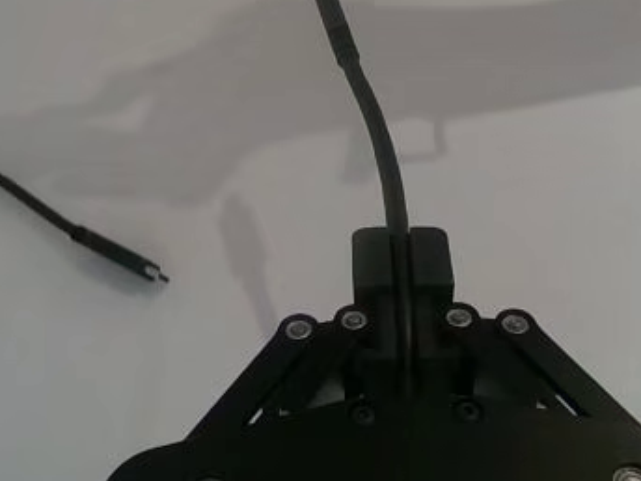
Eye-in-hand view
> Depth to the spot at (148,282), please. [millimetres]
The distance between the lens and the spot at (148,282) is 270 millimetres.
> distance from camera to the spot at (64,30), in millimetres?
The spot at (64,30) appears at a camera distance of 378 millimetres.
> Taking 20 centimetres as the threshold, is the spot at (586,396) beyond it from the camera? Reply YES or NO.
NO
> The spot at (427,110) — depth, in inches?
The estimated depth of the spot at (427,110) from the camera is 11.5 inches.
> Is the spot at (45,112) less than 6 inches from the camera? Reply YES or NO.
NO
